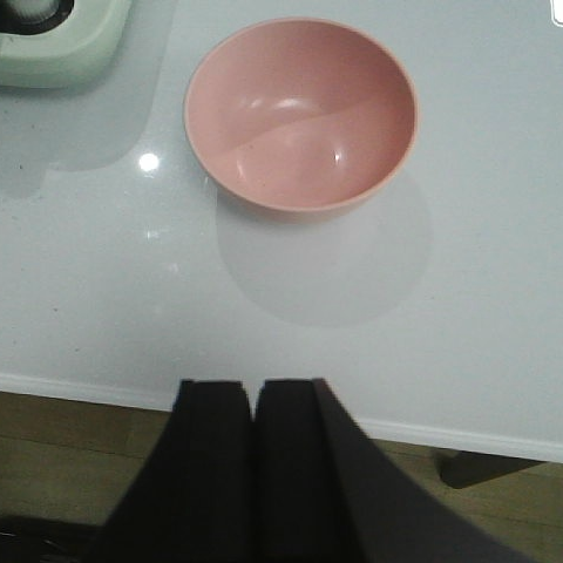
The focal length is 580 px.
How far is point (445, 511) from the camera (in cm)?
7.2
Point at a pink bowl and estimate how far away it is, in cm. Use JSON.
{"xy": [299, 108], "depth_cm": 39.0}
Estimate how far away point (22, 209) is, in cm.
37.9
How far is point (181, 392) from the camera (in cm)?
10.3
